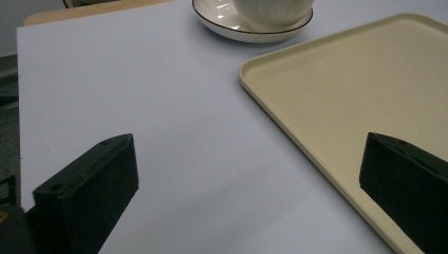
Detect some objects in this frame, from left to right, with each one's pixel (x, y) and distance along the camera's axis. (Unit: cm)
- white saucer: [221, 17], 35.8 cm
- white cup: [266, 16], 28.4 cm
- beige tray: [389, 76], 29.0 cm

